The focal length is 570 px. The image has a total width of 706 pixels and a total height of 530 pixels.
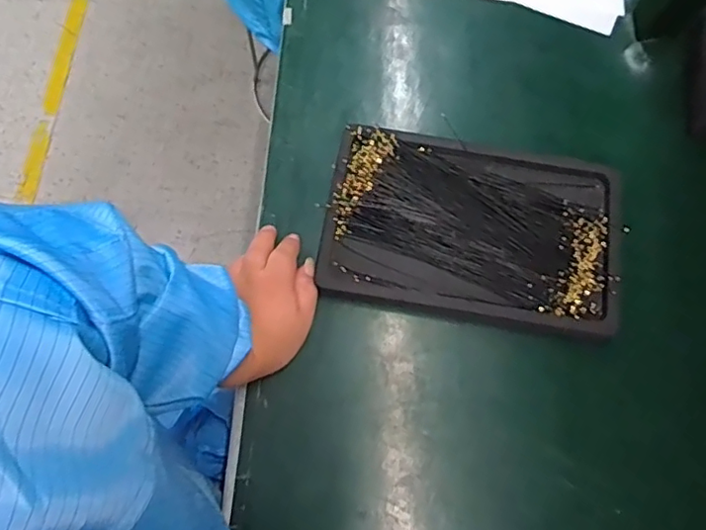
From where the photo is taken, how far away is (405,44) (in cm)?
56.0

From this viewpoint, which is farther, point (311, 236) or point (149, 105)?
point (149, 105)

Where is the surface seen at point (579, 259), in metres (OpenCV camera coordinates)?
(0.187, -0.004, 0.469)

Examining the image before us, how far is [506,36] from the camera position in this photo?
0.57 meters

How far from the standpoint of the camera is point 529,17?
58.0cm

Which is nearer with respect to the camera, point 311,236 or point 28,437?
point 28,437

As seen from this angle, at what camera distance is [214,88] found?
4.644 feet

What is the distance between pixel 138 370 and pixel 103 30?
1396 millimetres

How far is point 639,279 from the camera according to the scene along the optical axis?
0.49m

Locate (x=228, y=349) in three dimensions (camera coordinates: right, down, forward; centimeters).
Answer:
(-8.4, 5.7, 38.6)

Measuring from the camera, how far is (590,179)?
506 mm

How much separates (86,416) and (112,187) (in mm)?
1226

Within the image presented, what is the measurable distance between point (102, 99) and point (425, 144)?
1176mm

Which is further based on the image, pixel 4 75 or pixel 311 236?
pixel 4 75

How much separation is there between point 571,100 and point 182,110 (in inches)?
42.28

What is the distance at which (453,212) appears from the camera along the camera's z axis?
1.588 feet

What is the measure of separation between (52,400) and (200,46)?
4.597ft

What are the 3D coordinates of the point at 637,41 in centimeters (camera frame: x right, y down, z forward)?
(28.4, -22.4, 56.9)

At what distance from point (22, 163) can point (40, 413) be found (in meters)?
1.42

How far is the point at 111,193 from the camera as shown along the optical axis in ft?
4.36

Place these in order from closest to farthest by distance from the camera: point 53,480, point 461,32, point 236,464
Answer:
point 53,480 → point 236,464 → point 461,32

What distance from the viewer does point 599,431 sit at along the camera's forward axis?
17.89 inches

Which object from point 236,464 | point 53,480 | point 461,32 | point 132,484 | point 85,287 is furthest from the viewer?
point 461,32
